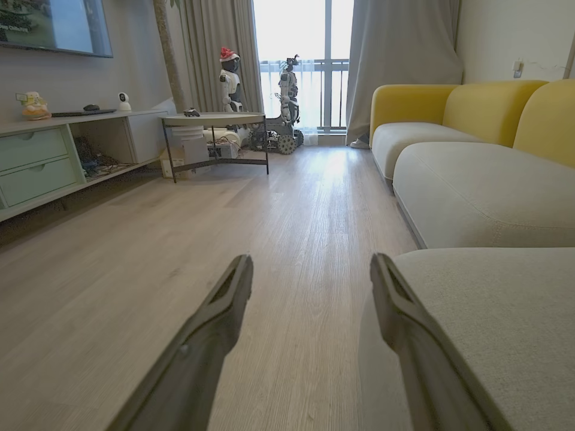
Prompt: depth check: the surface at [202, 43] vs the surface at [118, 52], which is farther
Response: surface at [202, 43]

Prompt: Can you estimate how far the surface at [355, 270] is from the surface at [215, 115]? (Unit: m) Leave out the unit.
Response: 1.80

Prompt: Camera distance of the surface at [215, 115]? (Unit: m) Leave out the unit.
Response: 2.35

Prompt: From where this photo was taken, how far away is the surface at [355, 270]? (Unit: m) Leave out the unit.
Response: 1.06

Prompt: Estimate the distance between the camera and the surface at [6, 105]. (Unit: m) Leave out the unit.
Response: 1.66

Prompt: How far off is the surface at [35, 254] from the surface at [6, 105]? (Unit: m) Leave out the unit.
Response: 0.94

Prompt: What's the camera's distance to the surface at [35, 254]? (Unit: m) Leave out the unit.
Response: 1.32

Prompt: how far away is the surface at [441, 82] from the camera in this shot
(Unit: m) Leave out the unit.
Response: 2.84

